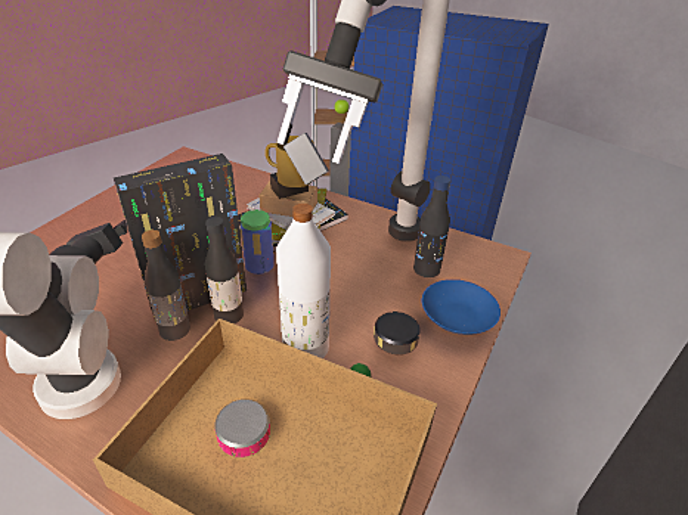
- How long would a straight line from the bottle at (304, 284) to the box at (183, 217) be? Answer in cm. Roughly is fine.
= 27
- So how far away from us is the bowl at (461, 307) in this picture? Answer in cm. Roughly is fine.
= 103
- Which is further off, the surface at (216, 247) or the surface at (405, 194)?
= surface at (405, 194)
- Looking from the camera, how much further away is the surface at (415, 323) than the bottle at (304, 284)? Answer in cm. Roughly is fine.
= 17
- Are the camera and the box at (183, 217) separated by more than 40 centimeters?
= Yes
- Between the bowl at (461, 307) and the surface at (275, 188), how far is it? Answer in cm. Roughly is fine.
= 51
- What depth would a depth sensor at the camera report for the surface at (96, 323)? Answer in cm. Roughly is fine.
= 78
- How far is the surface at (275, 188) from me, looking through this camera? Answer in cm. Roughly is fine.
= 118
